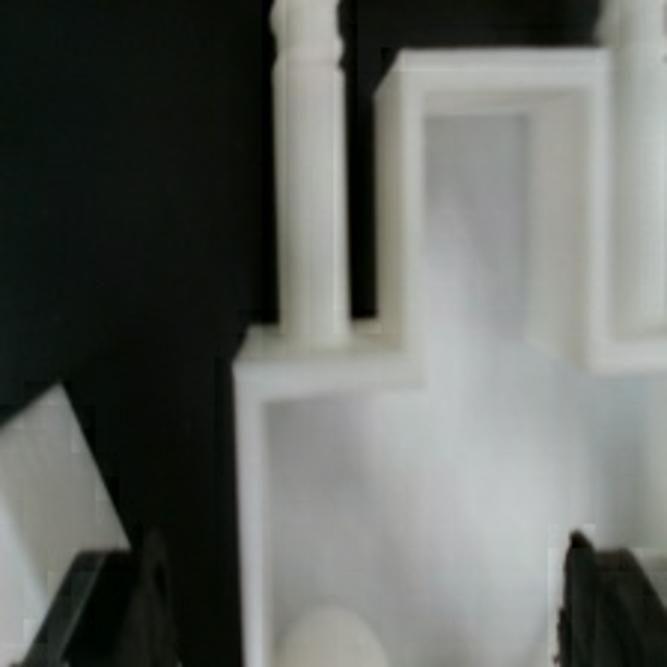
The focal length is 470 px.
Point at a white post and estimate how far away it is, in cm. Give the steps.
Position in the image: (308, 150)
Endpoints: (275, 173), (343, 171)
Apparent span = √((343 − 275)² + (173 − 171)²) = 68 px
Actual span ≈ 1.4 cm
Depth = focal length × actual span ÷ apparent span = 470 × 1.4 ÷ 68 = 9.7 cm
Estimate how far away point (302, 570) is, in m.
0.117
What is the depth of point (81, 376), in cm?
11.0
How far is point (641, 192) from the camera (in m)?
0.100
